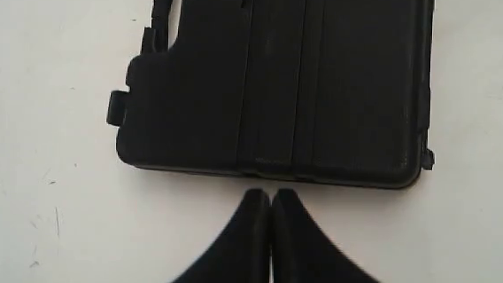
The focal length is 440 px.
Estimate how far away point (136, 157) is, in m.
0.32
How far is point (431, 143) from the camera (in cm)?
30.2
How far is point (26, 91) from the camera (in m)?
0.44
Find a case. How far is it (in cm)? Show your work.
Position in the image: (293, 76)
Endpoints: (140, 55), (429, 59)
Size in the image = sqrt((429 - 140)^2 + (59 - 55)^2) = 289 px
Real size ≈ 20.3 cm
Distance = focal length * real size / size in the image = 440 * 20.3 / 289 = 30.9 cm
